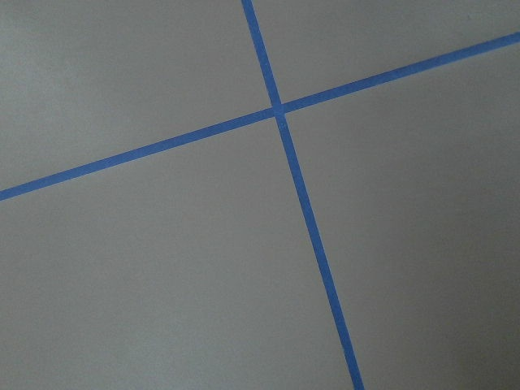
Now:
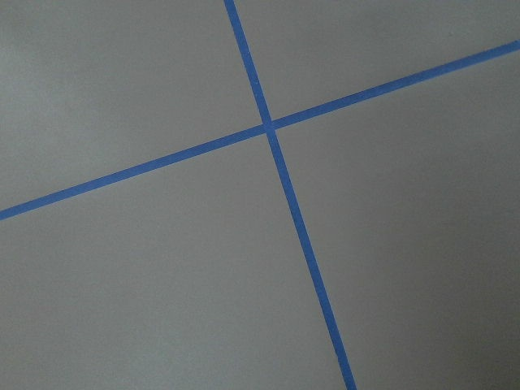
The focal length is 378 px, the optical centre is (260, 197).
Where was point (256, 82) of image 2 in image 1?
[266, 63]
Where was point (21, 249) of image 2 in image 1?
[19, 232]
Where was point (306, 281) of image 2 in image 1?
[313, 270]
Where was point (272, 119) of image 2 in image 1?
[282, 102]
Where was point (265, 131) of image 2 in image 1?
[274, 114]
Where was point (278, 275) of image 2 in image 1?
[284, 264]
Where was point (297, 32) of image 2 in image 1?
[310, 12]
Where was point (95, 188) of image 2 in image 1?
[97, 169]
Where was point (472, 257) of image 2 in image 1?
[484, 249]
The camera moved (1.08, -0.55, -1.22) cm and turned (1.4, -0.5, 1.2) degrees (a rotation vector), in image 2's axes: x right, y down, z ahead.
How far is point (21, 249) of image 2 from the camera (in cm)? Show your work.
In image 1: (19, 232)
Lens distortion: small
Without the rotation = (19, 232) rotated by (-1.4, 0.5, -1.2) degrees = (24, 246)
Disparity in x = 24 - 21 = 3 px, too small to triangulate
Estimated depth: about 41.6 cm
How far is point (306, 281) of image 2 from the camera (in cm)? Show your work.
In image 1: (313, 270)
Lens distortion: small
Without the rotation = (313, 270) rotated by (-1.4, 0.5, -1.2) degrees = (318, 279)
Disparity in x = 318 - 306 = 12 px
Pixels from centre = 318 - 260 = 58 px
Depth = (focal length * move right - pixels from centre * move ahead) / disparity = (378 * 1.08 - 58 * (-1.22)) / 12 = (408.24 - (-70.76)) / 12 = 479 / 12 = 39.9 cm
